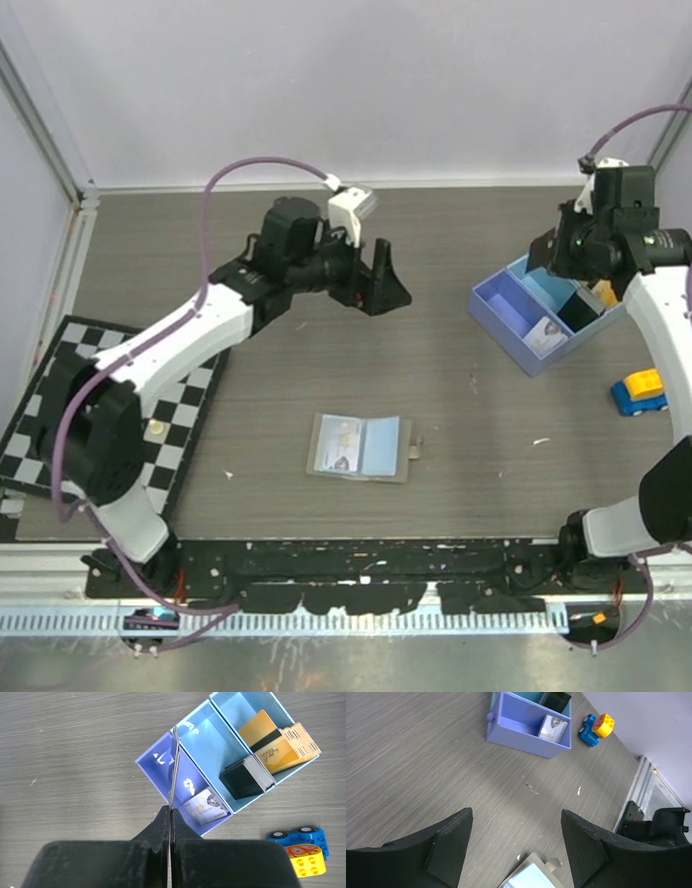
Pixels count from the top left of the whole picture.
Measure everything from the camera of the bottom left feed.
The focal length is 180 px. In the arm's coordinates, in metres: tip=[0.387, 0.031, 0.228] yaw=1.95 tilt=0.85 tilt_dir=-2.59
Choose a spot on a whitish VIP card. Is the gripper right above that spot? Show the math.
Whitish VIP card: at (205, 806)
Where the gripper would land: (191, 794)
Error right in the image ≈ 0.027 m
Error up in the image ≈ -0.018 m
Image right, in the arm's axes = (cos(yaw), sin(yaw)) = (cos(1.95), sin(1.95)) = (-0.370, 0.929)
Image up, in the arm's axes = (-sin(yaw), cos(yaw)) = (-0.929, -0.370)
Move = error right × image right + error up × image up = 0.027 × (-0.370, 0.929) + (-0.018) × (-0.929, -0.370) = (0.007, 0.032) m
Goal = tip + move = (0.387, 0.031) + (0.007, 0.032) = (0.394, 0.063) m
Length of the move = √(0.007² + 0.032²) = 0.033 m
Lined up (within 0.02 m)? 0.033 ≥ 0.02, so no
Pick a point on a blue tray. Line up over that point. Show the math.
Blue tray: at (160, 774)
Where the gripper would land: (191, 794)
Error right in the image ≈ -0.064 m
Error up in the image ≈ 0.041 m
Image right, in the arm's axes = (cos(yaw), sin(yaw)) = (cos(1.95), sin(1.95)) = (-0.370, 0.929)
Image up, in the arm's axes = (-sin(yaw), cos(yaw)) = (-0.929, -0.370)
Move = error right × image right + error up × image up = -0.064 × (-0.370, 0.929) + 0.041 × (-0.929, -0.370) = (-0.014, -0.075) m
Goal = tip + move = (0.387, 0.031) + (-0.014, -0.075) = (0.373, -0.044) m
Length of the move = √((-0.014)² + (-0.075)²) = 0.076 m
Lined up before moving (within 0.02 m)? 0.076 ≥ 0.02, so no
